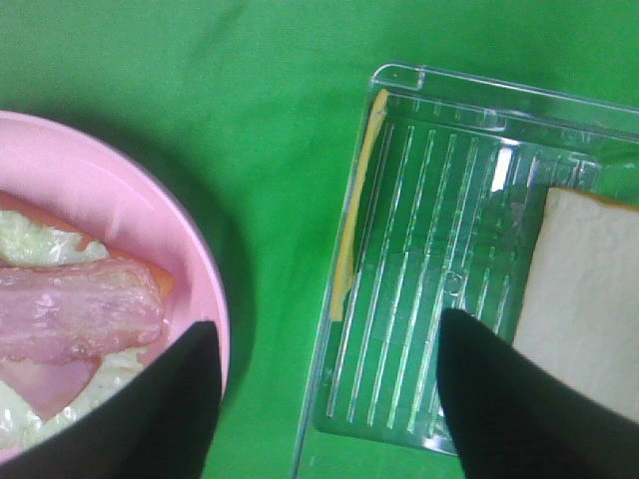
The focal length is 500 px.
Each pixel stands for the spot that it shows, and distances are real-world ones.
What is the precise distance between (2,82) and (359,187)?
0.185 m

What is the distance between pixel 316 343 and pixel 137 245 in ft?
0.347

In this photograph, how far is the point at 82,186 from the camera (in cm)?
25.2

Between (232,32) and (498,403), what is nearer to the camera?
(498,403)

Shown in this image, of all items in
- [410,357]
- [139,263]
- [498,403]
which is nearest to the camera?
[498,403]

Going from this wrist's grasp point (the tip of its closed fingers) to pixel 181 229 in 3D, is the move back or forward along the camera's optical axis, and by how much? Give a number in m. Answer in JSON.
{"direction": "forward", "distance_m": 0.121}

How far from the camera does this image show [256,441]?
276 mm

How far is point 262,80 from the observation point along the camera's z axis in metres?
0.250

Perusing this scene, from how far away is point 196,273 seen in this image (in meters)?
0.249

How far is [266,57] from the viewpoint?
0.813 feet

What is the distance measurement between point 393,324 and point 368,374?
0.099 ft

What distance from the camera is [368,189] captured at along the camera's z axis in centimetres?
25.5

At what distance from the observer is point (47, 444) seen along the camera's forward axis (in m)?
0.071

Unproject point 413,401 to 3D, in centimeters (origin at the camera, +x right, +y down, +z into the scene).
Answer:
(5.0, 9.7, 26.9)

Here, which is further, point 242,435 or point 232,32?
point 242,435

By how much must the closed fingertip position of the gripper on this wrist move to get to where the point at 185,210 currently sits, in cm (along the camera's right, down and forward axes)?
(-6.4, -3.7, 11.7)

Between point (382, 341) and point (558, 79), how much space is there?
0.159 metres

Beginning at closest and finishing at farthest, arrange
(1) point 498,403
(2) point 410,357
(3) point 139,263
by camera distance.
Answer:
(1) point 498,403 → (3) point 139,263 → (2) point 410,357

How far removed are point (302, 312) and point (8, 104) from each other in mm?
182

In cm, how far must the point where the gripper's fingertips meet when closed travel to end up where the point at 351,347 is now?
15.0

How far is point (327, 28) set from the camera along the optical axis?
0.246 m

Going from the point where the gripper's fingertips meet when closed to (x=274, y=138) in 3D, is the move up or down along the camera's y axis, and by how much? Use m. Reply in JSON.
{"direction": "up", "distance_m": 0.074}

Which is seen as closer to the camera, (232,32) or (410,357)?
(232,32)

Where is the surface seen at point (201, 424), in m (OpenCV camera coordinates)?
(-0.024, 0.042, 0.103)

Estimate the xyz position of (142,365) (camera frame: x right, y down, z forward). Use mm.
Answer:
(-86, 70, 245)

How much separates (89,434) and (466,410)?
6.9 cm

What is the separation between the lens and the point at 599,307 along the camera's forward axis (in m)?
0.204
